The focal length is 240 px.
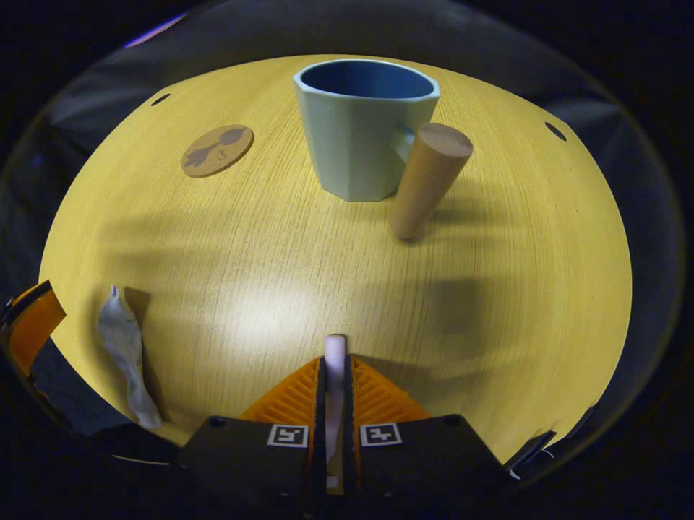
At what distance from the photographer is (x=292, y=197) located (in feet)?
0.55

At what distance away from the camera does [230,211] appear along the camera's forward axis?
16.6cm

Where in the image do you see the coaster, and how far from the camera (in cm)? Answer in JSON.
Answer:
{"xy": [217, 150], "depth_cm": 18.3}

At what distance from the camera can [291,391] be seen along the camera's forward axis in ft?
0.31

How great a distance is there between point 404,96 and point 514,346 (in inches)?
8.52

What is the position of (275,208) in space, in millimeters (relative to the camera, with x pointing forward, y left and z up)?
(166, 54, 45)

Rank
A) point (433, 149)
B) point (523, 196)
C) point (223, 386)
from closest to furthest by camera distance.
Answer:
point (433, 149)
point (223, 386)
point (523, 196)

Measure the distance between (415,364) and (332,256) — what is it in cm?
10.0

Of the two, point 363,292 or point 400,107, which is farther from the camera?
point 363,292

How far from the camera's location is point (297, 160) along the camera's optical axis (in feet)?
0.59

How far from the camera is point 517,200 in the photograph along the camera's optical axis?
0.548ft

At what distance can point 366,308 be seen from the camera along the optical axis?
0.477 ft

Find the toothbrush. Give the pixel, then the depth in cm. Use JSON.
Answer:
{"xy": [335, 352], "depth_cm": 13.0}

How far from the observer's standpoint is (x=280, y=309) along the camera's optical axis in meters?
0.14

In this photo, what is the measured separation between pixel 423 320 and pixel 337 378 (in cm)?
6.9

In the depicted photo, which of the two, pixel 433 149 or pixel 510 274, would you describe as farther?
pixel 510 274

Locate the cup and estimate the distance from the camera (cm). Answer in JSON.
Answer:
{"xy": [363, 130], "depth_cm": 9.4}

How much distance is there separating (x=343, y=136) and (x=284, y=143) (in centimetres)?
11.6

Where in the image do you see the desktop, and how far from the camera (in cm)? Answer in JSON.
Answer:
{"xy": [277, 260], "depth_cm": 15.5}

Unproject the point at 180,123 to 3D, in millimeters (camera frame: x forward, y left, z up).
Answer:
(205, 232, 224)

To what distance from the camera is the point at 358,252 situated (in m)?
0.16
